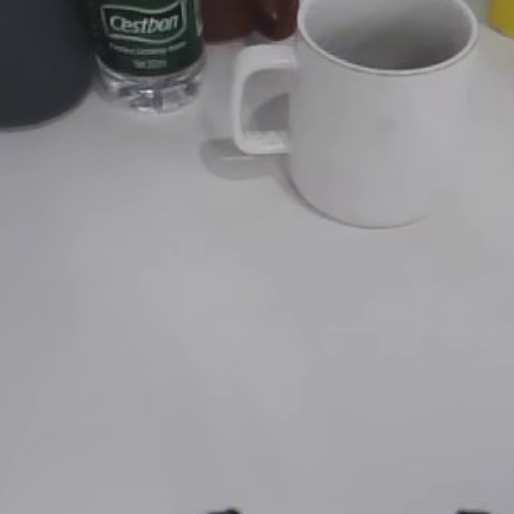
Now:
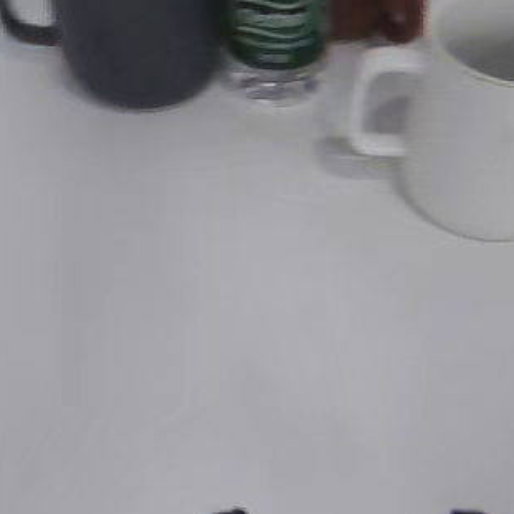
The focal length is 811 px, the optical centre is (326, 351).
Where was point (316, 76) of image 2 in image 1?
[195, 79]
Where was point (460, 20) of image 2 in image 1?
[330, 12]
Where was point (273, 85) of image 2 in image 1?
[151, 91]
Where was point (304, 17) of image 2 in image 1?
[177, 20]
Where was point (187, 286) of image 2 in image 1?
[82, 304]
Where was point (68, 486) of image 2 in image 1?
out of view
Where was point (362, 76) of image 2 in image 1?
[239, 76]
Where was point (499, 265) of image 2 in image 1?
[395, 251]
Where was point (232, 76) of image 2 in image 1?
[109, 86]
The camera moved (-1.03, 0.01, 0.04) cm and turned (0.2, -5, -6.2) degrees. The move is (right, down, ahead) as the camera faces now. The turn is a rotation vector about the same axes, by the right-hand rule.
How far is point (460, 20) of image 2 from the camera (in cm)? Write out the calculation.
Match in image 1: (330, 12)
Lens distortion: small
With the camera's turn undone = (330, 12) rotated by (-0.2, 5, 6.2) degrees = (438, 19)
Disparity in x = 438 - 460 = -22 px
Pixels from centre = 438 - 326 = 112 px
Depth = (focal length * move right - pixels from centre * move ahead) / disparity = (811 * (-1.03) - 112 * 0.04) / (-22) = (-835.33 - 4.48) / (-22) = -839.81 / (-22) = 38.2 cm
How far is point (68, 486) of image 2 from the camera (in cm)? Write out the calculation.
Match in image 1: out of view, so can't triangulate
Depth by eye ~ 31.1 cm
